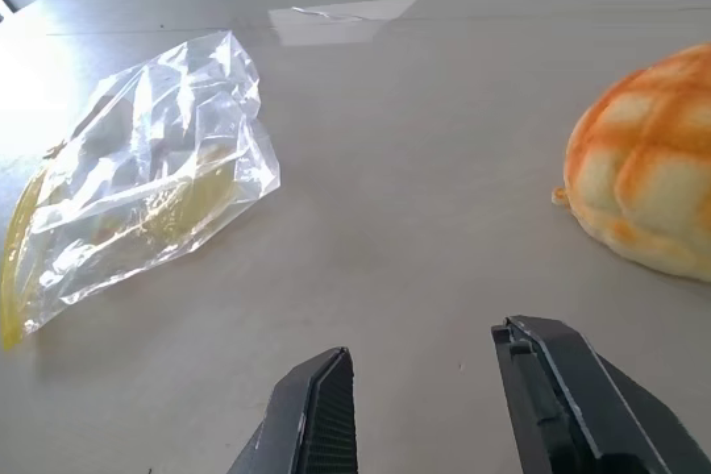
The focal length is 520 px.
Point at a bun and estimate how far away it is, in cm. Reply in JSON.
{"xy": [691, 156], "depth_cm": 13.5}
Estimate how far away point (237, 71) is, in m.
0.283
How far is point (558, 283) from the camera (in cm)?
15.5
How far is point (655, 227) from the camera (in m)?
0.146
